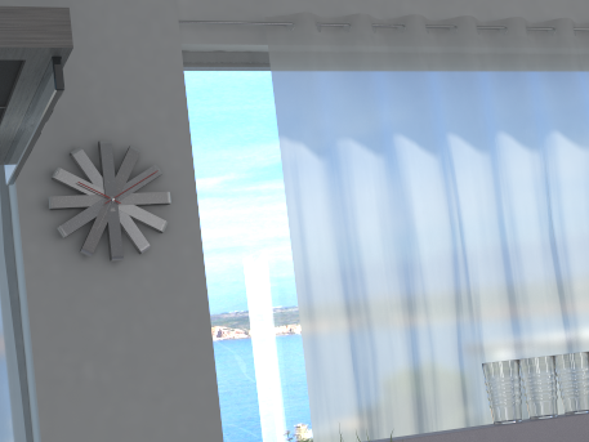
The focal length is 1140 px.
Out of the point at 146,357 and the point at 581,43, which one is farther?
the point at 581,43

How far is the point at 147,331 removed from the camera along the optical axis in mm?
4802

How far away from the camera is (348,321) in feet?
16.9

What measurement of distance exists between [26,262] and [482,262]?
214 centimetres

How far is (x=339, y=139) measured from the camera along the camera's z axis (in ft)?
17.6

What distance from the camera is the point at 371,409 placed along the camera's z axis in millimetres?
5179

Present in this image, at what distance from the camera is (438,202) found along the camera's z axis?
543 centimetres

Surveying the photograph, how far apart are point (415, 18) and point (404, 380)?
1.73 metres

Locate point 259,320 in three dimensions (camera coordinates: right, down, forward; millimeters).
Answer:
(-160, 458, 5267)

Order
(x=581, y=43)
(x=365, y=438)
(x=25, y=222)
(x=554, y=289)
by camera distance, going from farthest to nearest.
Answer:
(x=581, y=43)
(x=554, y=289)
(x=365, y=438)
(x=25, y=222)

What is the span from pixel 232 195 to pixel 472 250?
1.19 m

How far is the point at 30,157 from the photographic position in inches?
188

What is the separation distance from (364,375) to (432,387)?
36 cm

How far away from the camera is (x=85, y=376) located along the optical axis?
15.4ft

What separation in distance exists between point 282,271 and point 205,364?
70 centimetres

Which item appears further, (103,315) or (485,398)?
(485,398)

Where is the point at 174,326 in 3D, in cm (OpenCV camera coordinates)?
(-51, 45, 484)

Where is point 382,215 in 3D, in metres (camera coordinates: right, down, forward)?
(0.41, -0.02, 5.32)

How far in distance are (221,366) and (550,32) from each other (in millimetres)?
2445

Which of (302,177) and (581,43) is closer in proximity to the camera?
(302,177)

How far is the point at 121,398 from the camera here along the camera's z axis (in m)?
4.71

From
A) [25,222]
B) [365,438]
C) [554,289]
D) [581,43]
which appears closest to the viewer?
[25,222]

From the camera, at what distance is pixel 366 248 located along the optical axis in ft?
17.4
